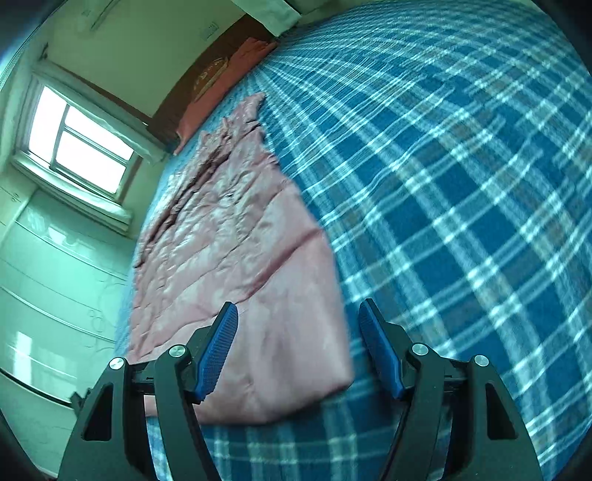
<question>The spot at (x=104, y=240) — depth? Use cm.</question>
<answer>The camera is 192 cm from the spot at (x=104, y=240).</answer>
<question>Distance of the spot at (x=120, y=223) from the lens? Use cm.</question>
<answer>It's roughly 199 cm from the lens.</answer>
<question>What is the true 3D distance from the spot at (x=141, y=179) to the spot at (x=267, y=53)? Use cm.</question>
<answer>My estimate is 170 cm.</answer>
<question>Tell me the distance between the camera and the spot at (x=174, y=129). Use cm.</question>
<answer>I'd estimate 155 cm.</answer>
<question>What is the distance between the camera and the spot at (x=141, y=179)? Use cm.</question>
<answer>183 cm or so.</answer>
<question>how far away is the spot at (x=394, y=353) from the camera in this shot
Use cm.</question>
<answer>Roughly 7 cm from the viewpoint.</answer>
